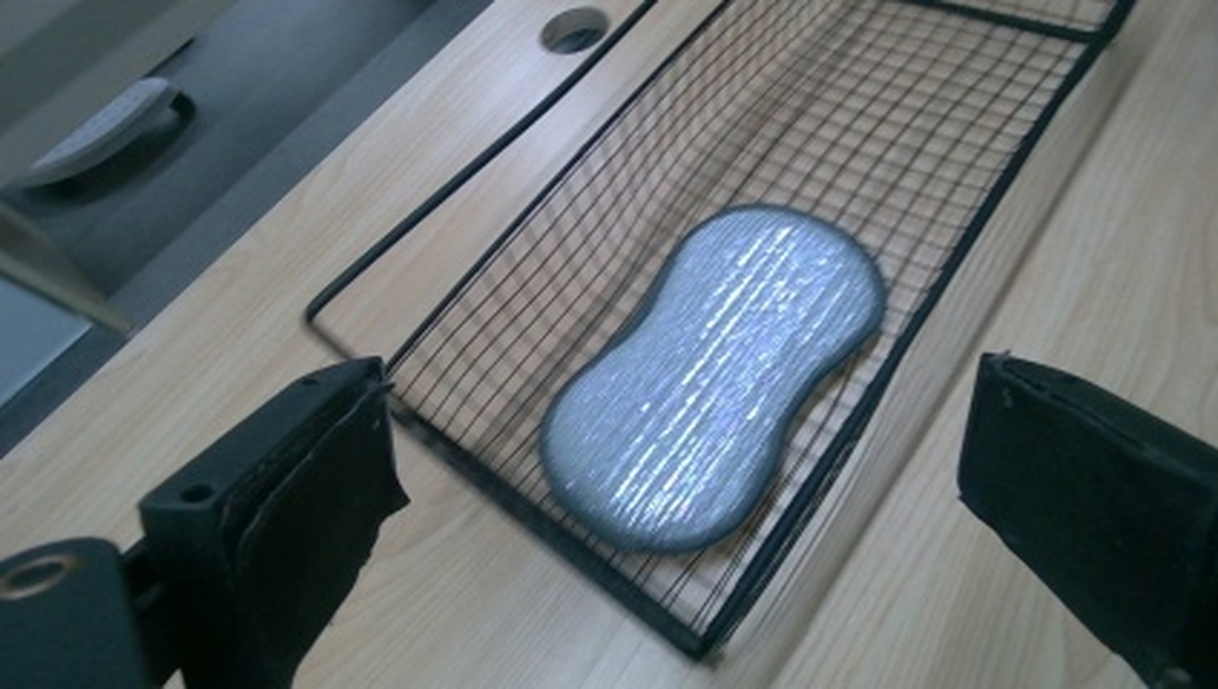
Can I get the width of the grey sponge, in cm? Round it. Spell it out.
Eight centimetres.
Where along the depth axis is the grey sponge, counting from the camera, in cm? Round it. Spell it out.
Twenty-six centimetres.
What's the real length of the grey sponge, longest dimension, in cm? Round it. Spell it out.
Seventeen centimetres.
